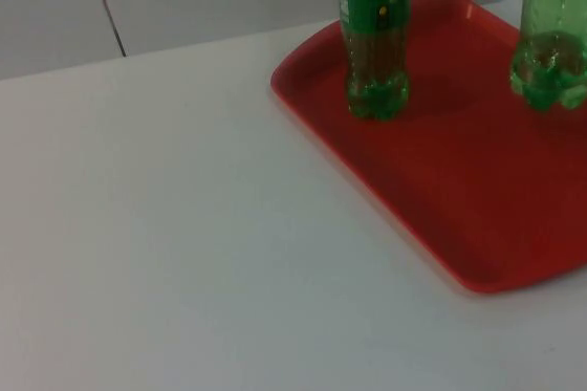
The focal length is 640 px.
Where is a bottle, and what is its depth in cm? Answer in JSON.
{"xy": [374, 25], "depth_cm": 53.3}
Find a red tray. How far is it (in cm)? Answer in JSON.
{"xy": [516, 193], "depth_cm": 54.4}
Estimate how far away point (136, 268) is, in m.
0.520
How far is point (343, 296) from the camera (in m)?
0.490
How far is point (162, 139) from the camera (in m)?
0.621
